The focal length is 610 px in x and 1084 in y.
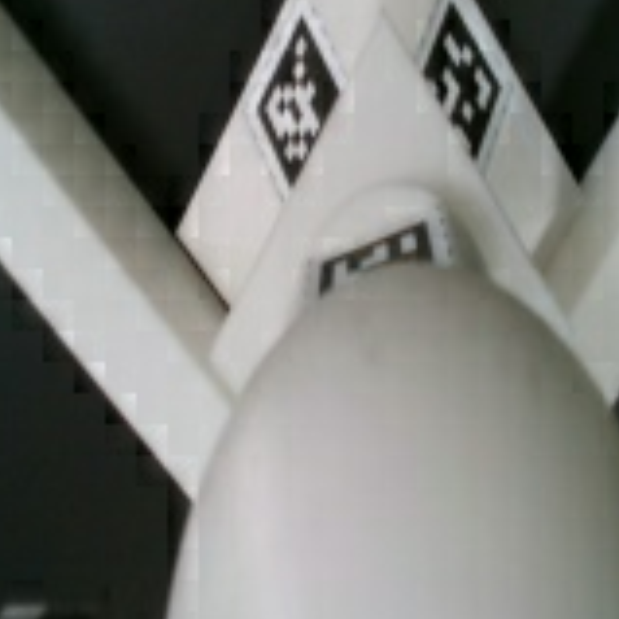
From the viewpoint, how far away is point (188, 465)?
0.574ft

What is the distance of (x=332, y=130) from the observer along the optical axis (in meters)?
0.121

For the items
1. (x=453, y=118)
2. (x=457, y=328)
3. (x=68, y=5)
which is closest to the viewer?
(x=457, y=328)

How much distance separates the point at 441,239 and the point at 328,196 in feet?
0.090

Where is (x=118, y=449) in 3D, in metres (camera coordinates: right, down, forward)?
(-0.062, 0.026, 0.209)

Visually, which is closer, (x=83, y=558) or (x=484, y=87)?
(x=484, y=87)

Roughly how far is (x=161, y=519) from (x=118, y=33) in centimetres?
9.0

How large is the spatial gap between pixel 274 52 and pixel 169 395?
6.0 centimetres

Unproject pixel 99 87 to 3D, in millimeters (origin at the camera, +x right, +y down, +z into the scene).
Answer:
(-60, -36, 185)

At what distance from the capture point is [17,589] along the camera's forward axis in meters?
0.221

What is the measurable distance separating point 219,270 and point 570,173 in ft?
0.341

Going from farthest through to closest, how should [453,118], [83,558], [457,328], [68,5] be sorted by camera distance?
[83,558] → [68,5] → [453,118] → [457,328]

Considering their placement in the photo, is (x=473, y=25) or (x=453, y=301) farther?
(x=473, y=25)

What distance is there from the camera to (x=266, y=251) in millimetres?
127

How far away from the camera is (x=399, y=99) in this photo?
11.9 cm

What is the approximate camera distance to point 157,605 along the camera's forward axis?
0.723 ft

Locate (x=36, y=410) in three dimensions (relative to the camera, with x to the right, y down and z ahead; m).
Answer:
(-0.087, 0.018, 0.207)

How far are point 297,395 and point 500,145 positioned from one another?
12.1 cm

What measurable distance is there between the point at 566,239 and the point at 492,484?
13.6 centimetres

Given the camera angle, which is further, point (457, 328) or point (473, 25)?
point (473, 25)

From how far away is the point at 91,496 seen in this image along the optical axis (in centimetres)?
21.3

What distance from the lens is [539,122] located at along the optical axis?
0.559 ft

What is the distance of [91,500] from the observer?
0.699ft
